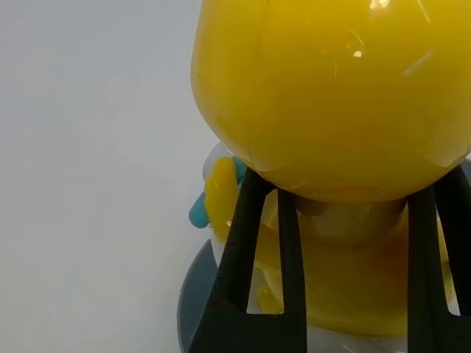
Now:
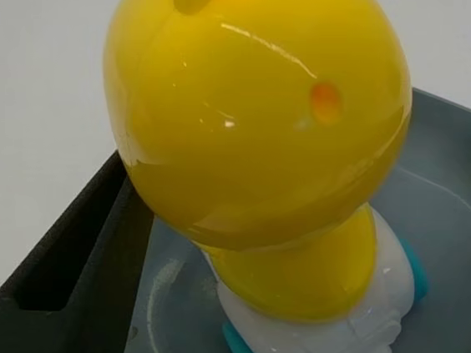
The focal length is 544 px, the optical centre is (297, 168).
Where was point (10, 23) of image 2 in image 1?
[126, 86]
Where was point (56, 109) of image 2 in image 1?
[164, 157]
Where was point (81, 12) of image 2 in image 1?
[183, 79]
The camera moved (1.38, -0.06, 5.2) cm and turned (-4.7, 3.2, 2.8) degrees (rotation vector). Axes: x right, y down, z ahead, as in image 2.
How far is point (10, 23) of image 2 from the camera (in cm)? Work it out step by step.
In image 1: (126, 86)
Lens distortion: small
Corrected for the turn = (126, 86) rotated by (4.7, -3.2, -2.8) degrees = (84, 47)
Shift in x = 84 - 10 = 74 px
Pixels from centre = 84 - 297 = -213 px
Depth = (focal length × move right - pixels from centre × move ahead) / shift = (544 × 1.38 - (-213) × 5.2) / 74 = (750.72 - (-1107.6)) / 74 = 1858.32 / 74 = 25.1 cm
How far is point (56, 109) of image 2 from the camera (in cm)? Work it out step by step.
In image 1: (164, 157)
Lens distortion: small
Corrected for the turn = (164, 157) rotated by (4.7, -3.2, -2.8) degrees = (129, 119)
Shift in x = 129 - 56 = 73 px
Pixels from centre = 129 - 297 = -168 px
Depth = (focal length × move right - pixels from centre × move ahead) / shift = (544 × 1.38 - (-168) × 5.2) / 73 = (750.72 - (-873.6)) / 73 = 1624.32 / 73 = 22.3 cm
